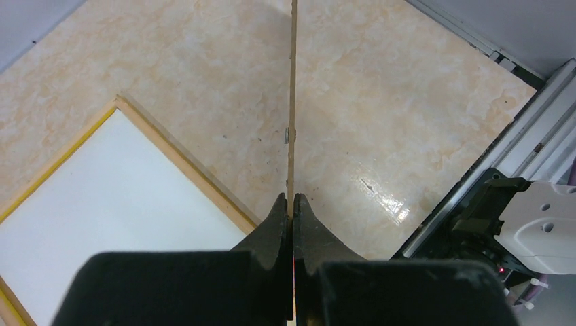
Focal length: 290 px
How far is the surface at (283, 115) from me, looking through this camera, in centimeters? 46.4 cm
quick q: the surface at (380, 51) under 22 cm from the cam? No
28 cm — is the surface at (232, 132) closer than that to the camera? No
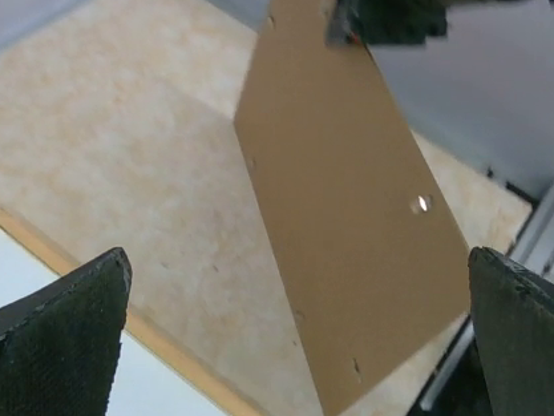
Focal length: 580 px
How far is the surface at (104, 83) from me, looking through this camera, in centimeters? 79.1 cm
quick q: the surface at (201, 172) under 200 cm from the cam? Yes
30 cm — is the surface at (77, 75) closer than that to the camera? No
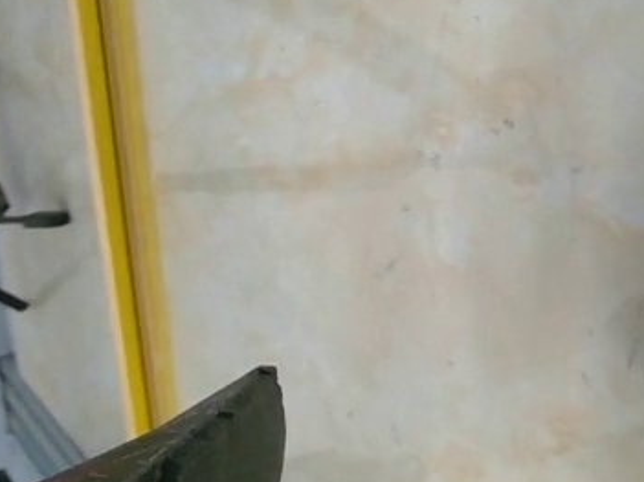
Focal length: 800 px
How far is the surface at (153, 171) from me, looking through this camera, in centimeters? 36.7 cm
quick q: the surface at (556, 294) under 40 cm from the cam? Yes
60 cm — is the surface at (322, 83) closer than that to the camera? Yes
